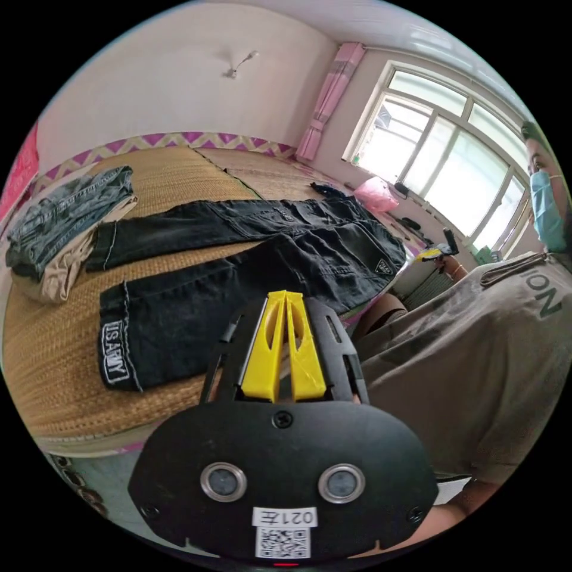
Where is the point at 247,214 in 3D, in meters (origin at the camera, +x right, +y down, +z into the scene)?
(-0.144, -0.277, 0.561)

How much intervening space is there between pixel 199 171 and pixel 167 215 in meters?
0.630

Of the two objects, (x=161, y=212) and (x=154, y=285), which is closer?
(x=154, y=285)

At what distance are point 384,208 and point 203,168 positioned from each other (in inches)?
67.64

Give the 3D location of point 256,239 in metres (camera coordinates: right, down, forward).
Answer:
(-0.092, -0.155, 0.483)

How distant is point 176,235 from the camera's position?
0.383 metres

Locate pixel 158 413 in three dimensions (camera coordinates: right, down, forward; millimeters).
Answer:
(-186, 175, 160)

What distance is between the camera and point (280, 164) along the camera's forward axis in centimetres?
174.5

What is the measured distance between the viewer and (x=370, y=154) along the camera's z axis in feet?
6.028

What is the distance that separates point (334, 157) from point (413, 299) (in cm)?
243.3

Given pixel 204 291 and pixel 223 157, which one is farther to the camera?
pixel 223 157

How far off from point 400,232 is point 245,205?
155.0cm

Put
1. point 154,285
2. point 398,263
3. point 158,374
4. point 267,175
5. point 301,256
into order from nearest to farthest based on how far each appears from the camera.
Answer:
point 158,374, point 154,285, point 301,256, point 398,263, point 267,175

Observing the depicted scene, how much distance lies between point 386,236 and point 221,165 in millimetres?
1299

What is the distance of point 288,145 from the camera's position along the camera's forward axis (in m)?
2.317

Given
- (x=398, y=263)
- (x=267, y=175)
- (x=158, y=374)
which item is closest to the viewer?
(x=158, y=374)

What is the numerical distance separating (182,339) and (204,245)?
0.254 m

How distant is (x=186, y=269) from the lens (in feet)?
1.072

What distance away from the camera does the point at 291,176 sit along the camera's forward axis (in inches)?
52.25

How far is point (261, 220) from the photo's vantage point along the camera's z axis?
567 mm

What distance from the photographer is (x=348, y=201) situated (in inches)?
38.92

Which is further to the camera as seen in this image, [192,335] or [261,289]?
[261,289]

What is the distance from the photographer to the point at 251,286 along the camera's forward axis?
357 millimetres
